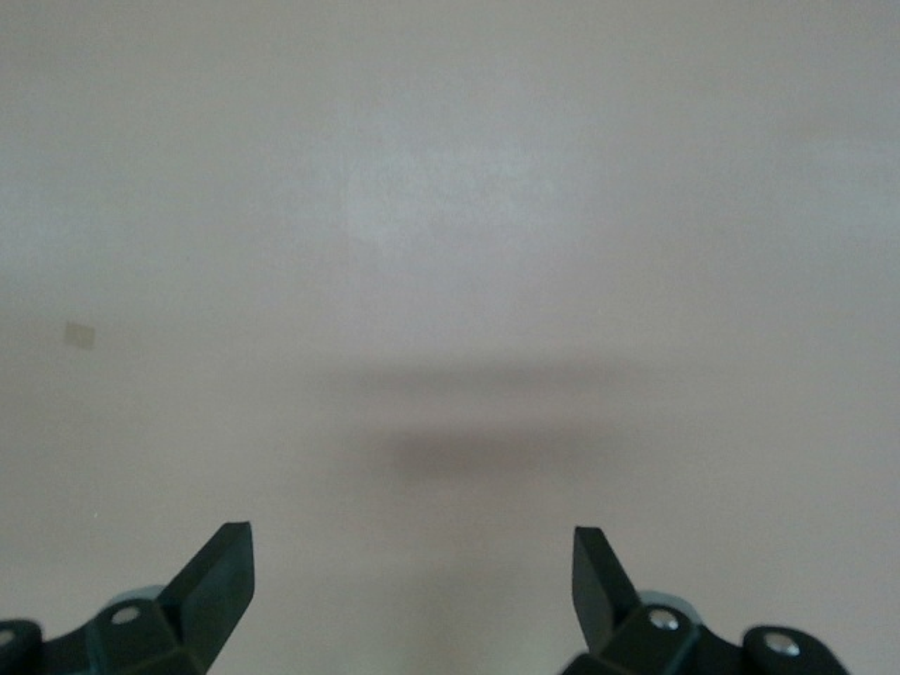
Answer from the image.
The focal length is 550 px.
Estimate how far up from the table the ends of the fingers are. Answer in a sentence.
To bring its tips level with the table, the hand must descend 39.3 cm.

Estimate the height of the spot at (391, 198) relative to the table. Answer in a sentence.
Measured up from the table, the spot at (391, 198) is at 0.0 cm.

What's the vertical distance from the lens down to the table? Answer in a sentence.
The lens's height over the table is 54.8 cm.

